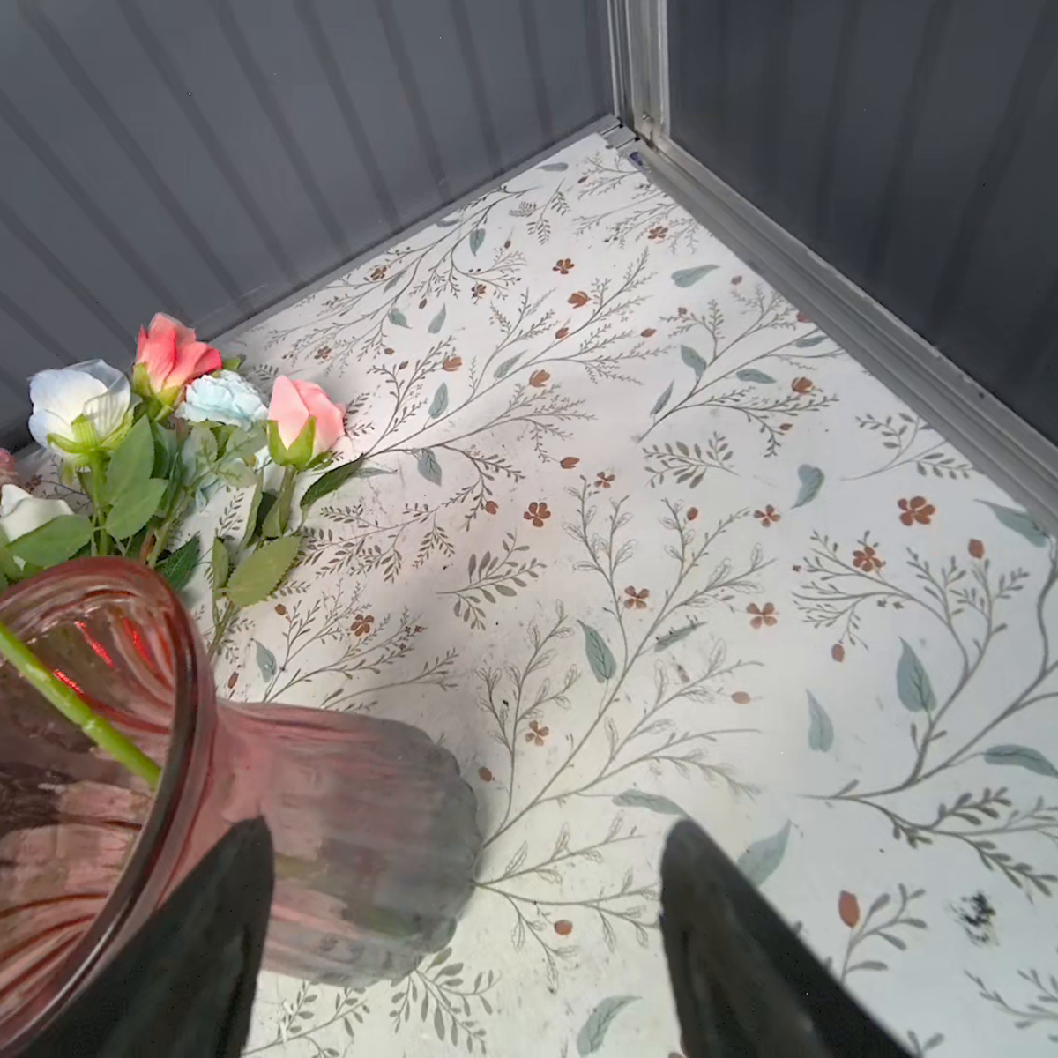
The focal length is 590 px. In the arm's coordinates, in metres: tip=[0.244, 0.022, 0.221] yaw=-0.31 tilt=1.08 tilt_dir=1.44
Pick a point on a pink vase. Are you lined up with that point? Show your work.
Pink vase: pixel (5, 850)
Spot straight below the gripper: (610, 905)
Gap right in the image ≈ -0.134 m
Gap up in the image ≈ 0.008 m
Image right, in the arm's axes = (cos(yaw), sin(yaw)) = (cos(-0.31), sin(-0.31)) = (0.952, -0.305)
Image up, in the arm's axes = (-sin(yaw), cos(yaw)) = (0.305, 0.952)
Move = gap right × image right + gap up × image up = -0.134 × (0.952, -0.305) + 0.008 × (0.305, 0.952) = (-0.125, 0.048) m
Target = tip + move = (0.244, 0.022) + (-0.125, 0.048) = (0.119, 0.070) m
Distance to move = √((-0.125)² + 0.048²) = 0.134 m
Lined up (within 0.02 m)? 0.134 ≥ 0.02, so no
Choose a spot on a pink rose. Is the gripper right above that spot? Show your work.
Pink rose: pixel (175, 358)
Spot straight below the gripper: (610, 905)
Gap right in the image ≈ -0.265 m
Gap up in the image ≈ 0.329 m
Image right, in the arm's axes = (cos(yaw), sin(yaw)) = (cos(-0.31), sin(-0.31)) = (0.952, -0.305)
Image up, in the arm's axes = (-sin(yaw), cos(yaw)) = (0.305, 0.952)
Move = gap right × image right + gap up × image up = -0.265 × (0.952, -0.305) + 0.329 × (0.305, 0.952) = (-0.152, 0.394) m
Target = tip + move = (0.244, 0.022) + (-0.152, 0.394) = (0.092, 0.416) m
Distance to move = √((-0.152)² + 0.394²) = 0.422 m
Lined up (within 0.02 m)? 0.422 ≥ 0.02, so no
